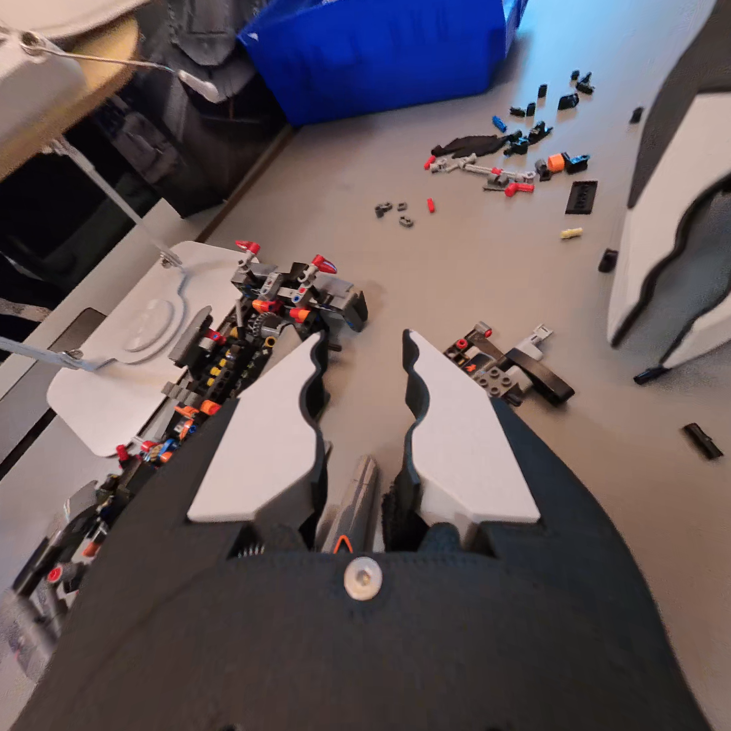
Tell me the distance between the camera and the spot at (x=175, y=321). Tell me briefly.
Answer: It's roughly 29.9 centimetres from the lens.
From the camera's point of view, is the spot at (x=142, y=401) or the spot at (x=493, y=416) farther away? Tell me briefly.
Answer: It would be the spot at (x=142, y=401).
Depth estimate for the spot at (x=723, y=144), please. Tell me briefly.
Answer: I'd say 11.6 centimetres.
